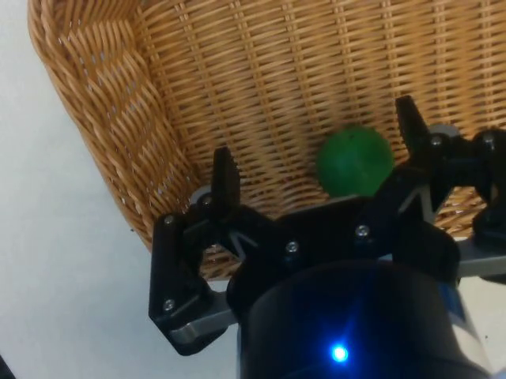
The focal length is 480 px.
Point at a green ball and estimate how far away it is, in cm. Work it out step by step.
Location: (356, 158)
Edges: (316, 161), (393, 159)
Size in the image = sqrt((393 - 316)^2 + (161 - 159)^2) = 77 px
Physical size: about 4.3 cm
Distance = focal length * physical size / size in the image = 480 * 4.3 / 77 = 26.8 cm
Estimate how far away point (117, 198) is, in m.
0.27
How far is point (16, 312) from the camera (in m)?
0.41
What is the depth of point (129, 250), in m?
0.37
